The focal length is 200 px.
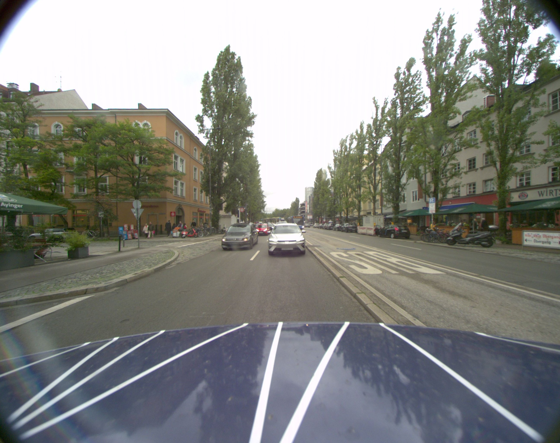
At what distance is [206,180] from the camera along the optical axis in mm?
28796

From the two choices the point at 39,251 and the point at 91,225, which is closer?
the point at 39,251

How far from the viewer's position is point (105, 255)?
10.5 m

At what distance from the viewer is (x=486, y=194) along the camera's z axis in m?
21.6

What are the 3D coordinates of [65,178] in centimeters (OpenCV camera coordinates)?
(-2965, -617, 2704)

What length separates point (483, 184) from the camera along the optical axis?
22.0 metres

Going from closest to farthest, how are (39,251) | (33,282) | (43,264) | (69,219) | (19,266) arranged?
(33,282), (19,266), (43,264), (39,251), (69,219)

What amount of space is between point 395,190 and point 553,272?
2270 centimetres

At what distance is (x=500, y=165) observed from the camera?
47.8 ft

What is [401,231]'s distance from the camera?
63.6ft

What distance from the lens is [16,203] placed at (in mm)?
7098

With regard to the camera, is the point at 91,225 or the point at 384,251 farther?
the point at 91,225

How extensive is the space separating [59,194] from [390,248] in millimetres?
36634

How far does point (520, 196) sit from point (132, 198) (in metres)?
43.7

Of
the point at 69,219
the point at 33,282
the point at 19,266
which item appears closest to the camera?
the point at 33,282

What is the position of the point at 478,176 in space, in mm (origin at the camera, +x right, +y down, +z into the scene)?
(22618, -5399, 22488)

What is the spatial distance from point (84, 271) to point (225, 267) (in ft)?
15.8

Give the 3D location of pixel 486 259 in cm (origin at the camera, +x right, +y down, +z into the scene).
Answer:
(943, 162, 901)

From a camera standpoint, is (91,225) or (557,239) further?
(91,225)

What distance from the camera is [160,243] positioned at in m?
16.9

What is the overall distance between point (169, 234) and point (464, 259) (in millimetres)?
25395

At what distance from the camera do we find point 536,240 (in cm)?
979

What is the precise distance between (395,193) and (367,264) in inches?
966
